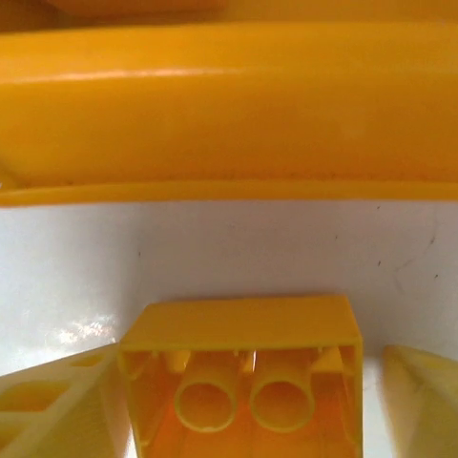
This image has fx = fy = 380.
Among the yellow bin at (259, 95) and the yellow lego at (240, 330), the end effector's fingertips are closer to the yellow lego.
